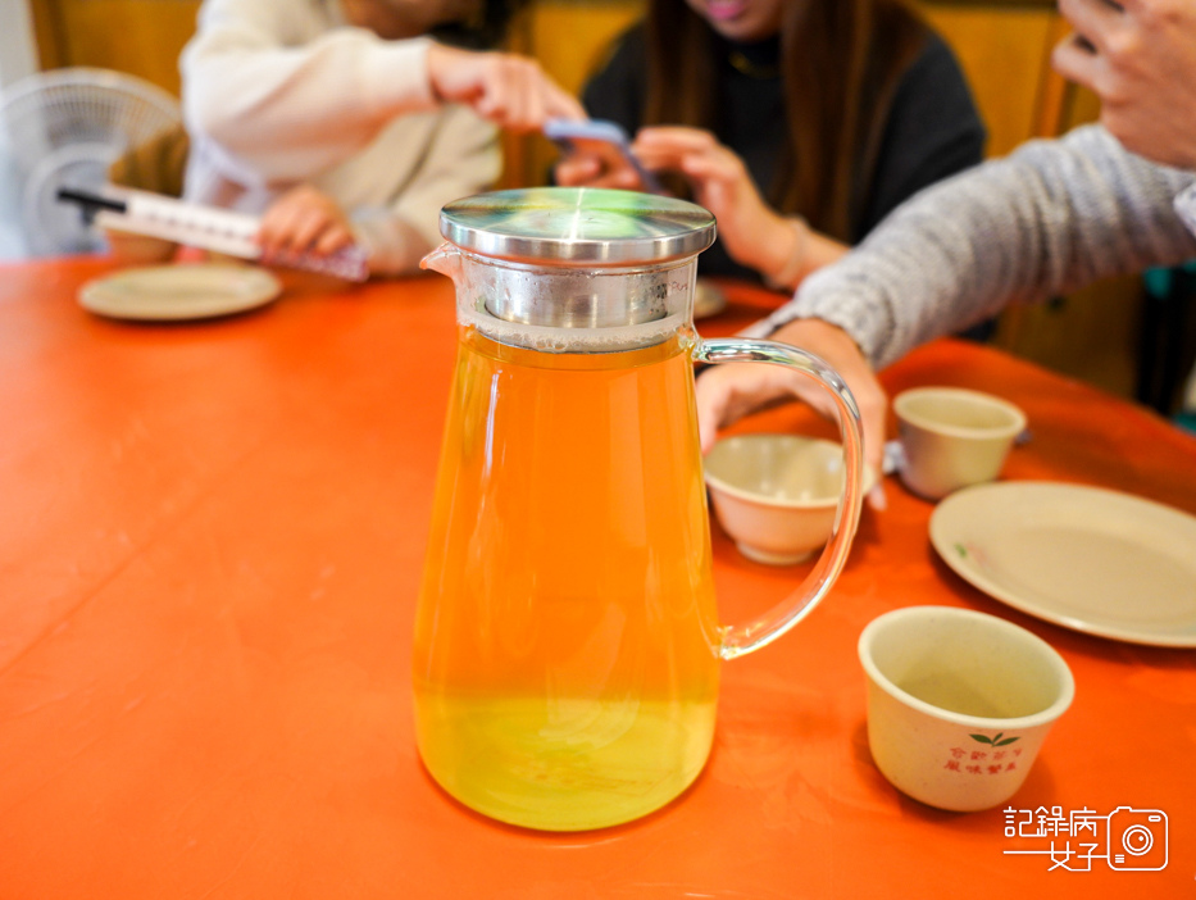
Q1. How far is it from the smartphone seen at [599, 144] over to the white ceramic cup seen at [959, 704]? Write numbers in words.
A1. seventy-two centimetres

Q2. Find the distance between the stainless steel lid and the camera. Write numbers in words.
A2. forty centimetres

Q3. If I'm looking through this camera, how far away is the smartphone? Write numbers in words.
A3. one hundred eight centimetres

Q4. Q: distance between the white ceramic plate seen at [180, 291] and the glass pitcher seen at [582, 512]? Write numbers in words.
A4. seventy-four centimetres

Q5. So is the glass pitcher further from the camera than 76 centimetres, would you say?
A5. no

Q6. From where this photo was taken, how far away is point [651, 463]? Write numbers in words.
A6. forty-two centimetres

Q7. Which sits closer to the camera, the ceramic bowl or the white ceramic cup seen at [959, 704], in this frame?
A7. the white ceramic cup

